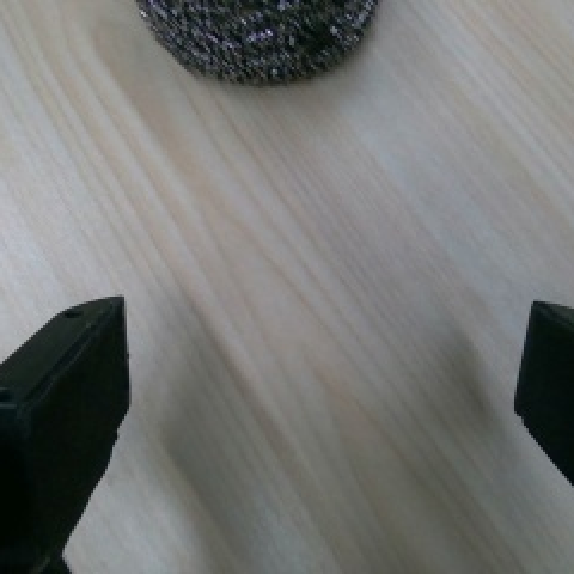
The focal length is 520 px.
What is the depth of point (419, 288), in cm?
11.9
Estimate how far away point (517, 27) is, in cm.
12.8
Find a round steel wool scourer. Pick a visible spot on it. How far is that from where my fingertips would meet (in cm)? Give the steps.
Where the fingertips would meet: at (312, 317), depth: about 11.2 cm
Round steel wool scourer: at (259, 41), depth: about 11.6 cm
Ahead = object depth - fingertip depth = 11.6 - 11.2 = 0.4 cm
Right of the fingertips: about -1.2 cm
Down from the fingertips: about -6.1 cm
Distance = sqrt(ahead^2 + right^2 + down^2) = sqrt(0.4^2 + (-1.2)^2 + (-6.1)^2) = 6.2 cm
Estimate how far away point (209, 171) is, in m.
0.12
